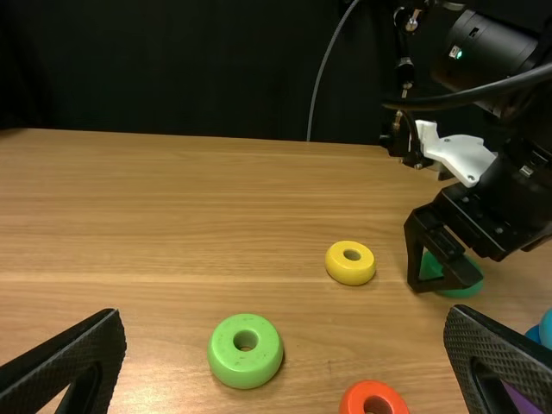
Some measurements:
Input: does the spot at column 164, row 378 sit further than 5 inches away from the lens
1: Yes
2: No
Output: 1
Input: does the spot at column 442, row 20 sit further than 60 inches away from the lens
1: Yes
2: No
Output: 2
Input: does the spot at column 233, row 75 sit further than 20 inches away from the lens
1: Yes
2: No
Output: 1
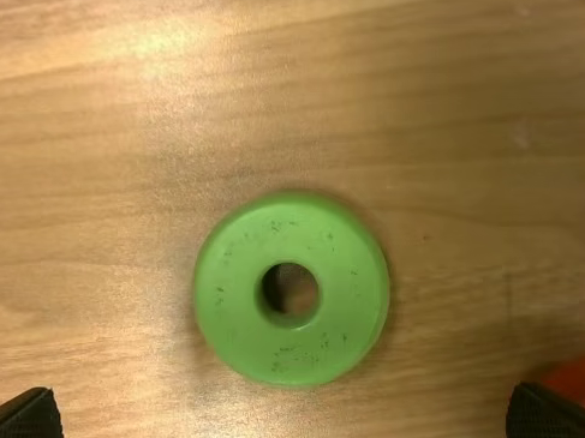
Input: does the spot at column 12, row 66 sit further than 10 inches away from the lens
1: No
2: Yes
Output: 1
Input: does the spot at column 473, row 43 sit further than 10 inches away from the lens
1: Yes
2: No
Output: 2
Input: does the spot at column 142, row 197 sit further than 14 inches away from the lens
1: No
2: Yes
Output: 1
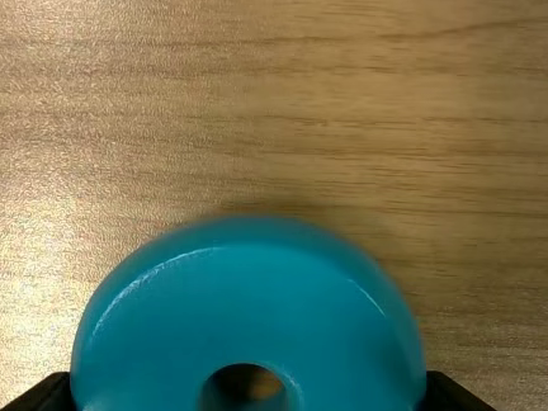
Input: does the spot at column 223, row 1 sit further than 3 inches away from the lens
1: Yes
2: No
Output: 1
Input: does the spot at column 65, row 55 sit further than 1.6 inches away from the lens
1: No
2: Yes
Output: 2
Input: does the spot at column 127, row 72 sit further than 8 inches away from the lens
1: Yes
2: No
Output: 2
